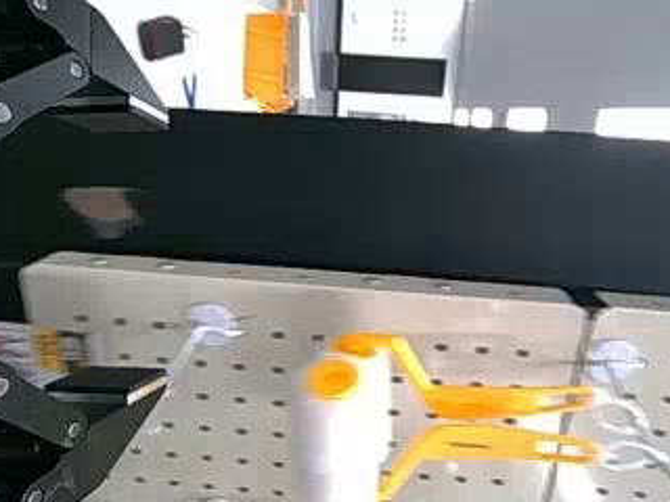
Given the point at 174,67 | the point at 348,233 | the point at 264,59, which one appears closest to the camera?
the point at 348,233

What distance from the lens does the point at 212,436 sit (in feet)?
1.18

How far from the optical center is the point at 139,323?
1.100 feet

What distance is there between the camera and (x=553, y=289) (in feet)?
1.05

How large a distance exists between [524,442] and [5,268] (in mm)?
379

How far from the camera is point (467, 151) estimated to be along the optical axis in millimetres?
307

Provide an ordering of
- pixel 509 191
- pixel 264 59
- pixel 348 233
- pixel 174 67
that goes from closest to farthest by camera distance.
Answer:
pixel 509 191 < pixel 348 233 < pixel 174 67 < pixel 264 59

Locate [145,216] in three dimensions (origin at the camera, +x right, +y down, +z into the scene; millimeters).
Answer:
(-145, -27, 358)

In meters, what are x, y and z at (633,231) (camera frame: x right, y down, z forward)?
(0.213, -0.014, 0.306)

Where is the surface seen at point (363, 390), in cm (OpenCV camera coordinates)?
(1.3, 6.4, 20.8)

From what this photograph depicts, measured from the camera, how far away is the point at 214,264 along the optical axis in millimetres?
343

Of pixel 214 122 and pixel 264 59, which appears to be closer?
pixel 214 122

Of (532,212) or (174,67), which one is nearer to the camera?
(532,212)

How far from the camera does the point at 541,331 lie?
11.93 inches

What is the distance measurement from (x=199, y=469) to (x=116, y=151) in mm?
258

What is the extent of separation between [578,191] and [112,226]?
35.0 cm

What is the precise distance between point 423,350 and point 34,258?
1.049ft

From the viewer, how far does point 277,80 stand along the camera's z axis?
5.769 ft

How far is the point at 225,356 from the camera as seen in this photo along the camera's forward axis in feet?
1.10

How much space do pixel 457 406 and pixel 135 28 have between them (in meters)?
1.07

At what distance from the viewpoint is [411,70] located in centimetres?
191.7

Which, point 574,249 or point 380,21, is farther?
point 380,21

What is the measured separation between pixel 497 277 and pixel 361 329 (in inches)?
4.29
